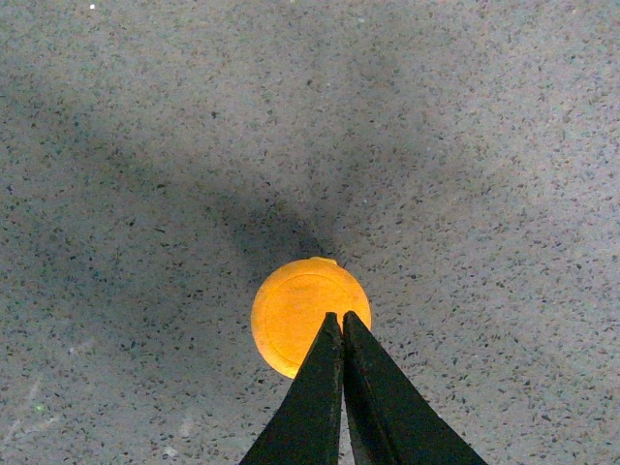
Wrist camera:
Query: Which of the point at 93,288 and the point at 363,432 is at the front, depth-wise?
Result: the point at 363,432
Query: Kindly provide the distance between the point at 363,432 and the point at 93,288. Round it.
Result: 16 cm
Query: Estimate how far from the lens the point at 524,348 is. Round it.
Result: 18 cm
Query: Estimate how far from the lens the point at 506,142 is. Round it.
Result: 20 cm
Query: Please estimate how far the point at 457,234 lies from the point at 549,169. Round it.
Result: 6 cm
